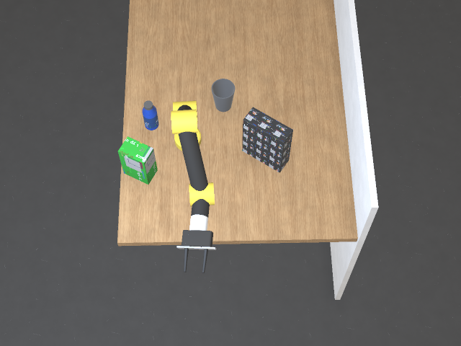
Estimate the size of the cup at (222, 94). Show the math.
Real size: about 11.2 cm
Opposite edges: (222, 78), (222, 111)
Size in the image = 111 - 78 = 33 px
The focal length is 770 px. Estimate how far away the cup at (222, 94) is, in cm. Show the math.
Distance = focal length * real size / size in the image = 770 * 11.2 / 33 = 261.3 cm
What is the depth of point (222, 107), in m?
2.627
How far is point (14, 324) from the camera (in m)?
2.944
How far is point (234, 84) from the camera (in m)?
2.710
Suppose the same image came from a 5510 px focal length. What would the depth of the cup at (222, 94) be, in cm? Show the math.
Distance = focal length * real size / size in the image = 5510 * 11.2 / 33 = 1870.1 cm
